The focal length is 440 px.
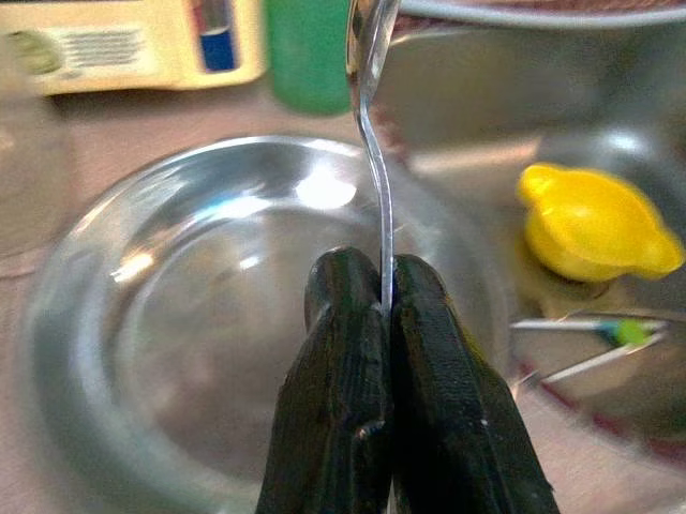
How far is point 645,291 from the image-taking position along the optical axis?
395 mm

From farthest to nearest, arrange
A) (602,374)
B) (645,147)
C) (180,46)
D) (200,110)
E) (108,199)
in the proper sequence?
(645,147), (602,374), (200,110), (180,46), (108,199)

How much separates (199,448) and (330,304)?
4.26 inches

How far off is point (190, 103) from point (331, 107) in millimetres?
80

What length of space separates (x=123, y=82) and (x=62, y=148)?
4.4cm

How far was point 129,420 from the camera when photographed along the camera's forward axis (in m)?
0.15

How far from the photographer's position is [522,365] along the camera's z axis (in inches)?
6.76

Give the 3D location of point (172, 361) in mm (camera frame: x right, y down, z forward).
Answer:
(-70, 42, 172)

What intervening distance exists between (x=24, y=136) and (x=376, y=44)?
161mm

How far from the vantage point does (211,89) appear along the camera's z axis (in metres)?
0.25

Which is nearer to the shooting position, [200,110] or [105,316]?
[105,316]

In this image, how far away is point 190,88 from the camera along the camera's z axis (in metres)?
0.22

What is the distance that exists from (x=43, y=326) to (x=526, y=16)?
39.0 cm

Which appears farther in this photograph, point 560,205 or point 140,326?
point 560,205

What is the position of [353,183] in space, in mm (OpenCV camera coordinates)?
(3, -36, 211)

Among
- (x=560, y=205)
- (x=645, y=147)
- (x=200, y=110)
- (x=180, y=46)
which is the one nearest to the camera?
(x=180, y=46)

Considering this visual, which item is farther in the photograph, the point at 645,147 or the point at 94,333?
the point at 645,147

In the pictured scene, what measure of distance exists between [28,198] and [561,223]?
392mm

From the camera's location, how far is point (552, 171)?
0.41 m

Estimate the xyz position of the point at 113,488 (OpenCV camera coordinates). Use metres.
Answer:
(-0.070, 0.070, 0.129)

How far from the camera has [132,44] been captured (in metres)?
0.20

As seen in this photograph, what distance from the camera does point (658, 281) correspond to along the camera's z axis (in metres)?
0.40

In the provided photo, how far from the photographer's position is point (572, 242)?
0.38m
